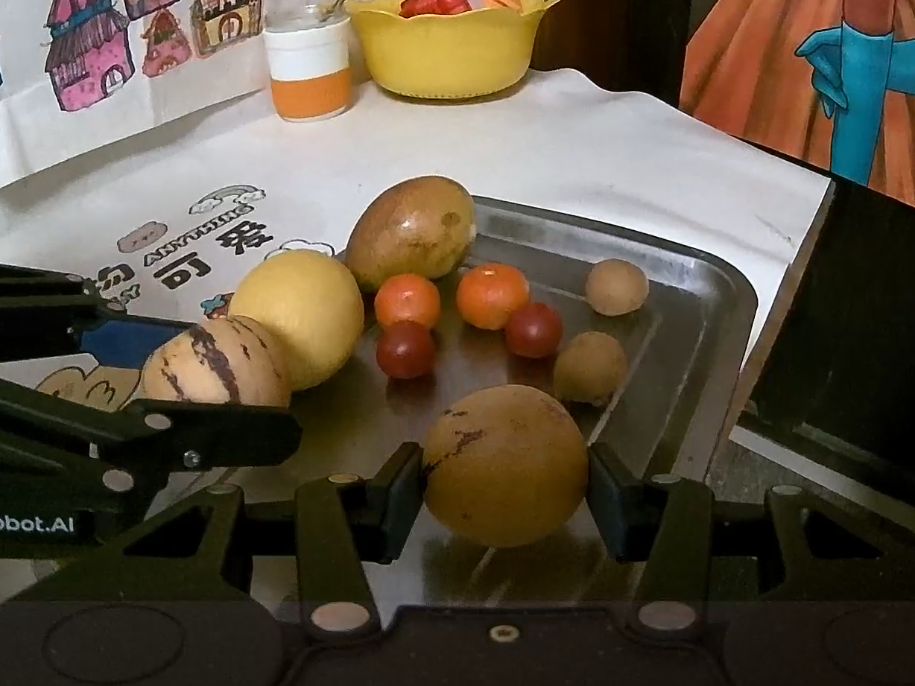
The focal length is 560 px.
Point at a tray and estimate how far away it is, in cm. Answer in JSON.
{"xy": [686, 341], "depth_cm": 24.7}
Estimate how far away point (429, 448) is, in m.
0.135
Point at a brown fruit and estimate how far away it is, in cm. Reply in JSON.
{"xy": [504, 455], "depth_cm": 12.6}
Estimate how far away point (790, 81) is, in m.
0.643
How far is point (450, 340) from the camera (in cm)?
25.0
